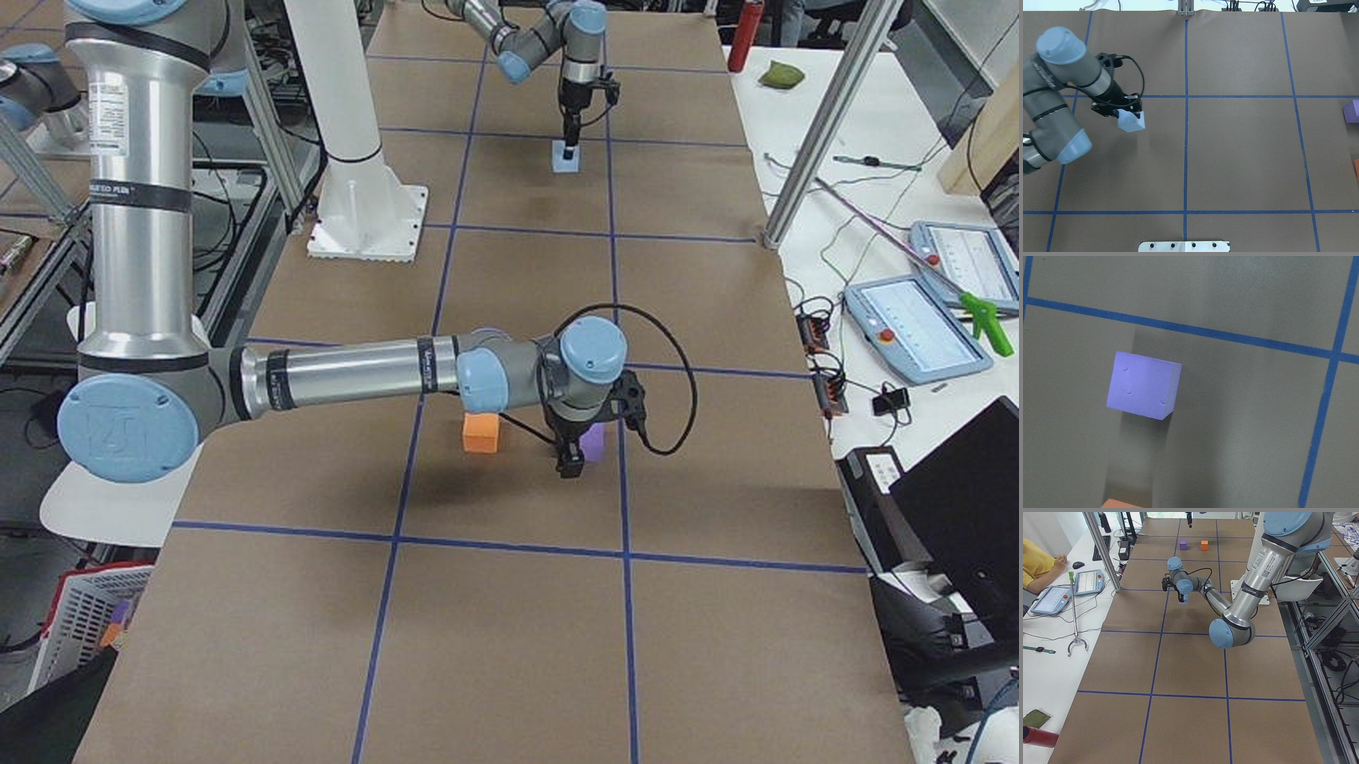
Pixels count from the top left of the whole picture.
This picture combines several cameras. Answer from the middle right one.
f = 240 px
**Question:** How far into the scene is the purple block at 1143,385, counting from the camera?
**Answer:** The purple block at 1143,385 sits about 0.247m away.

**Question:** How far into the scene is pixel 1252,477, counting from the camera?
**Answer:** Pixel 1252,477 sits about 0.297m away.

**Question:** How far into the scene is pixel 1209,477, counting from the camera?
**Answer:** Pixel 1209,477 sits about 0.303m away.

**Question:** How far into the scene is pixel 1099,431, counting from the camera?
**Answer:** Pixel 1099,431 sits about 0.318m away.

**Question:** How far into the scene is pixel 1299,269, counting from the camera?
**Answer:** Pixel 1299,269 sits about 0.279m away.

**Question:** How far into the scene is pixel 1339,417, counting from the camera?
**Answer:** Pixel 1339,417 sits about 0.281m away.

